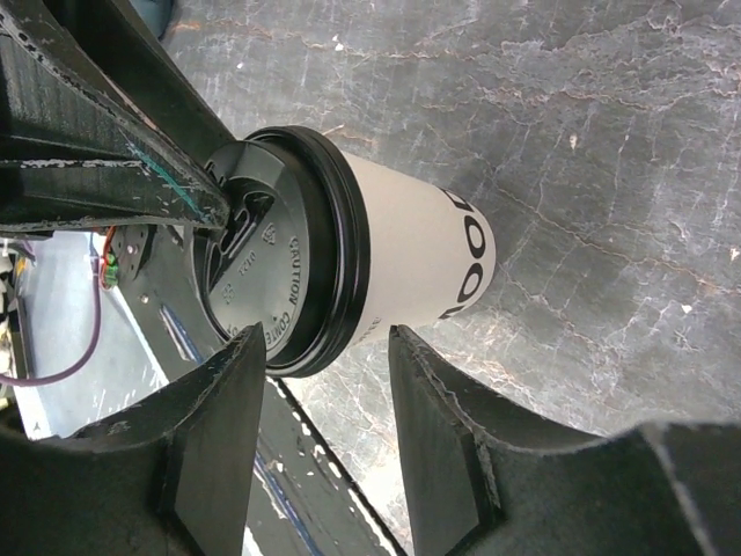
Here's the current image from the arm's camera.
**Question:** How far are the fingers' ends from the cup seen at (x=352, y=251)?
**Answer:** Estimated at 0.026 m.

